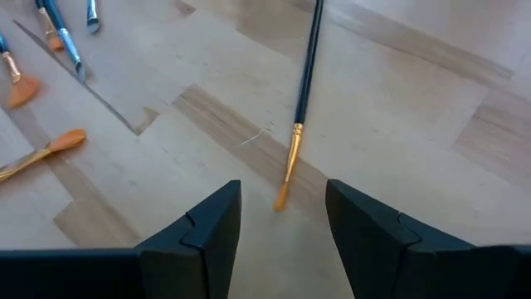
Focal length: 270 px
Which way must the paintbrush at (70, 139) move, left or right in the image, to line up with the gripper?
right
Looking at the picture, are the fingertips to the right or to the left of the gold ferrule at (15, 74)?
right
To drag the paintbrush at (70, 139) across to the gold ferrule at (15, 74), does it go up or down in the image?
up
